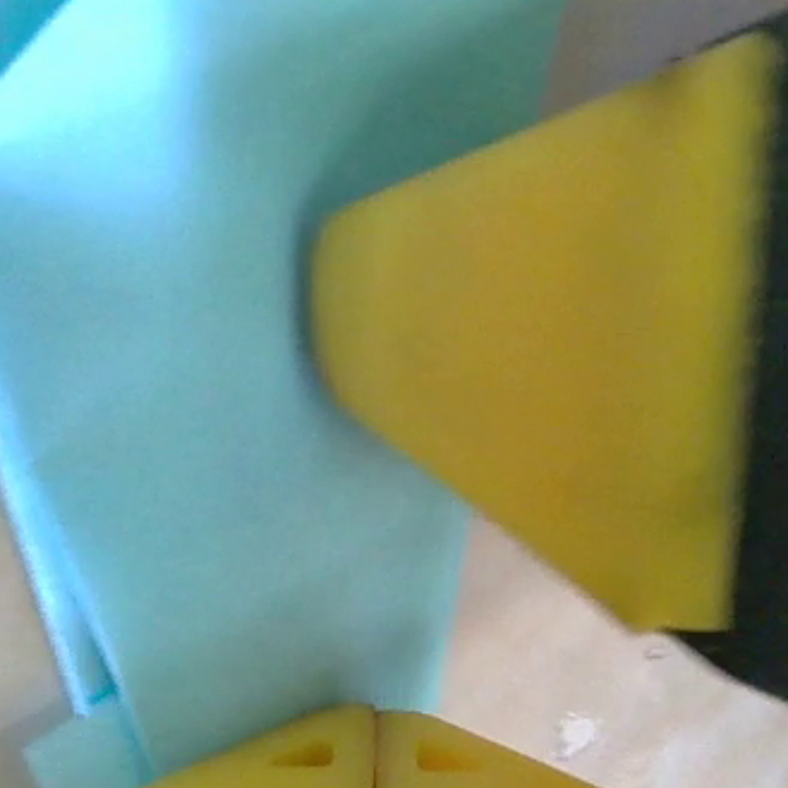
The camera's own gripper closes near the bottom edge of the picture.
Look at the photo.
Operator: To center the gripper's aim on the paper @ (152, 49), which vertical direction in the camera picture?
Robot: Up
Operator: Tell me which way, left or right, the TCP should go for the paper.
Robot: Left
